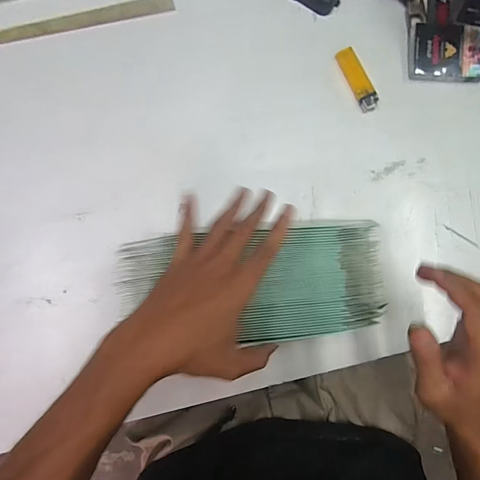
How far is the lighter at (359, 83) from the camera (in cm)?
44.7
